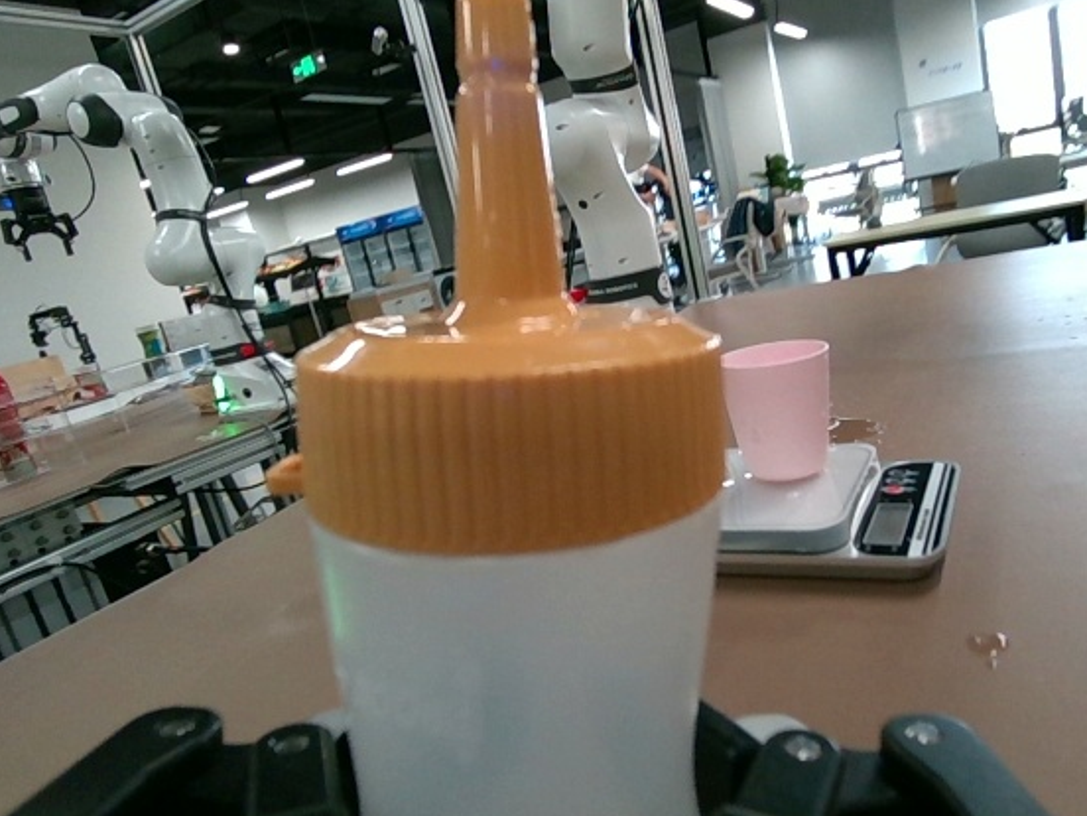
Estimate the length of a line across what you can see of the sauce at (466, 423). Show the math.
Physical size ≈ 4.7 cm
Edges: (300, 423), (725, 423)
Size in the image = 725 - 300 = 425 px
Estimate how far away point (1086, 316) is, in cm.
91.2
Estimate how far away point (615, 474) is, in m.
0.077
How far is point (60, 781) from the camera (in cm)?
8.9
